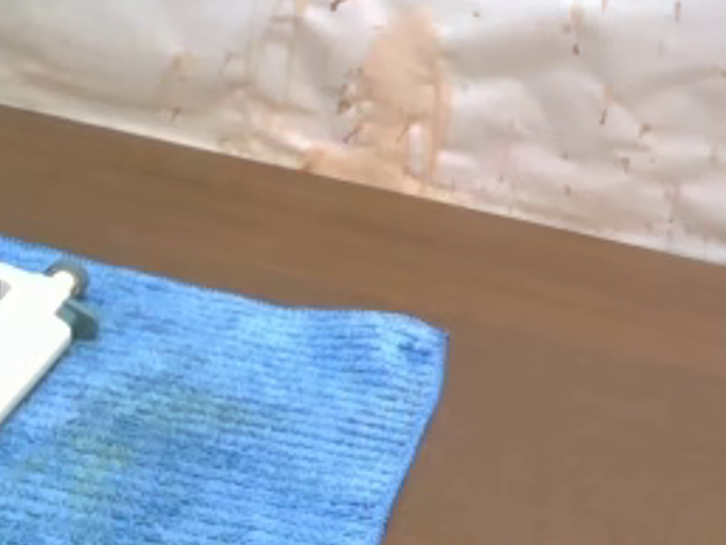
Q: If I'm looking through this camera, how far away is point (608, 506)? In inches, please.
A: 14 inches
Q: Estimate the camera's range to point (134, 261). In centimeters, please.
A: 50 centimeters
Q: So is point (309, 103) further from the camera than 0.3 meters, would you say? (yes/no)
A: Yes
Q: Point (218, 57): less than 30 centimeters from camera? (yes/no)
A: No
